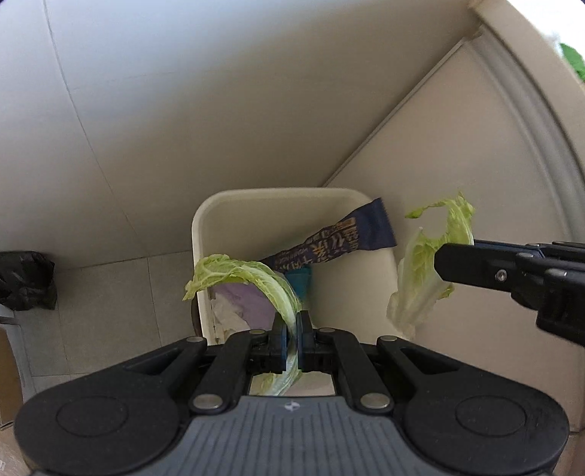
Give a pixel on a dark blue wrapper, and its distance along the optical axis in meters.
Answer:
[342, 241], 0.303 meters

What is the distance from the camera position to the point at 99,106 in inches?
6.91

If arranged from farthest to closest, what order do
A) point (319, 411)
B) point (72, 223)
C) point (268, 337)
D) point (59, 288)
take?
point (59, 288) > point (72, 223) > point (268, 337) > point (319, 411)

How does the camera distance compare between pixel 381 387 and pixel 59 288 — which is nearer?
pixel 381 387

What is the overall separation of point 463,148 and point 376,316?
0.20 metres

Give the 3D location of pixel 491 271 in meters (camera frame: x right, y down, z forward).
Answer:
(0.076, 0.012, 0.087)

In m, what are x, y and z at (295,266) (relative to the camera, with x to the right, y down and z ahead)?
(0.003, 0.035, 0.337)

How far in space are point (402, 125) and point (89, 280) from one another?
637mm

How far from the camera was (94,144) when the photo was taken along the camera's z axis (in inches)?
8.39

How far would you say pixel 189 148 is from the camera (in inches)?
10.70

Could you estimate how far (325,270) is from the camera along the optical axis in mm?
374

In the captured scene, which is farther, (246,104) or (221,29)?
(246,104)

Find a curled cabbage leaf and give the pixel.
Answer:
(251, 276)

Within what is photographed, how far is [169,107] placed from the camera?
0.21 metres

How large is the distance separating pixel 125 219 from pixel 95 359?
35.3 cm

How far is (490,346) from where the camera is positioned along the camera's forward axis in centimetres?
18.8

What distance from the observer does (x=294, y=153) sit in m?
0.33

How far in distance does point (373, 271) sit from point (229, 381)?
25.0 centimetres

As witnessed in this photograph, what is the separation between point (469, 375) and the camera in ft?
0.19
